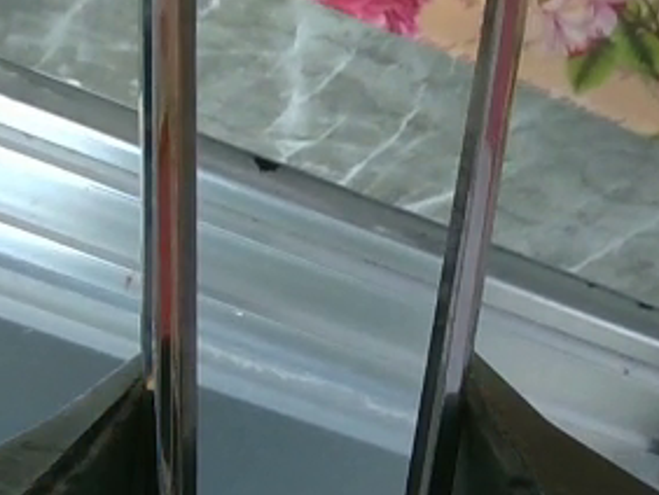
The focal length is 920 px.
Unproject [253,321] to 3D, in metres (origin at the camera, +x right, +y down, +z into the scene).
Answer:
(-0.025, 0.024, 0.303)

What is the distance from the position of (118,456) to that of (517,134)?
0.560ft

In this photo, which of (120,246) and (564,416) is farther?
(564,416)

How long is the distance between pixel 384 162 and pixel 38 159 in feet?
0.337

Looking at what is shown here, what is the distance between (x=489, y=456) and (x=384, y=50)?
0.159 metres

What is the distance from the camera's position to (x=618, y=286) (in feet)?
0.906

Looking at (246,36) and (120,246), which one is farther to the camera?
(120,246)

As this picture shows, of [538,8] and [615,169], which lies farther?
[615,169]

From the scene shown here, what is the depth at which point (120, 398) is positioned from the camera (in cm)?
11.6

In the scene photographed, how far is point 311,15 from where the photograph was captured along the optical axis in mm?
234

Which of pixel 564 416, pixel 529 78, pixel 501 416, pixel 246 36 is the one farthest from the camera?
pixel 564 416

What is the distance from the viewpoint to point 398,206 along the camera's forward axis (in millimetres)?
268

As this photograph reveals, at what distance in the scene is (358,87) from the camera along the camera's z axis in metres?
0.246

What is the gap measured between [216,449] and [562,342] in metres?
0.135

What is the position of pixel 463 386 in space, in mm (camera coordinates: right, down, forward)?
(18, 18, 122)

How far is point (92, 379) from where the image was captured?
329 millimetres

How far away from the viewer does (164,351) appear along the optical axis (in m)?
0.132

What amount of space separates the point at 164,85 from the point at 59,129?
0.150 metres

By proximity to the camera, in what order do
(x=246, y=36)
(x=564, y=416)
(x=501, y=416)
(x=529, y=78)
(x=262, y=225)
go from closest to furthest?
(x=501, y=416)
(x=529, y=78)
(x=246, y=36)
(x=262, y=225)
(x=564, y=416)

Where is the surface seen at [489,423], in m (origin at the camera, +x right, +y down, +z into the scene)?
(0.018, 0.020, 0.106)

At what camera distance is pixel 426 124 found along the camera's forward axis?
0.250 metres

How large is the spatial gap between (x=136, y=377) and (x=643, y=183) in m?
0.174

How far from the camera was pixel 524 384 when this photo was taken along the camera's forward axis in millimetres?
307
